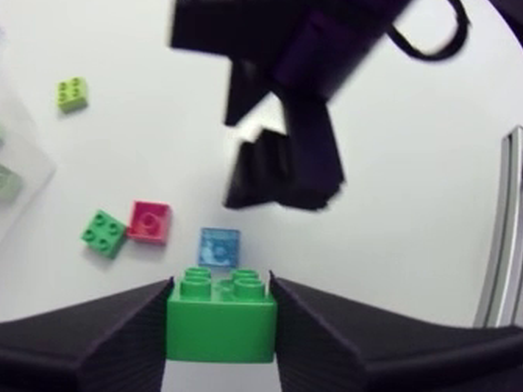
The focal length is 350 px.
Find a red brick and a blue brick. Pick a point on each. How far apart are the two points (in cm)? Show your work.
Red brick: pixel (152, 220), depth ≈ 30.1 cm
Blue brick: pixel (222, 245), depth ≈ 28.4 cm
Difference across the image ≈ 6.3 cm
Depth difference = 30.1 − 28.4 = 1.7 cm
Straight-line distance = √(difference across the image² + depth difference²) = √(6.3² + 1.7²) = 6.5 cm
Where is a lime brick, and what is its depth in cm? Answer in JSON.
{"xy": [74, 92], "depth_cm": 35.0}
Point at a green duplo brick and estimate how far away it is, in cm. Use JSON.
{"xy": [222, 316], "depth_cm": 9.3}
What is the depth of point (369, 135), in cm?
34.5
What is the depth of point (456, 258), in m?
0.293
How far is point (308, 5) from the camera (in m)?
0.158
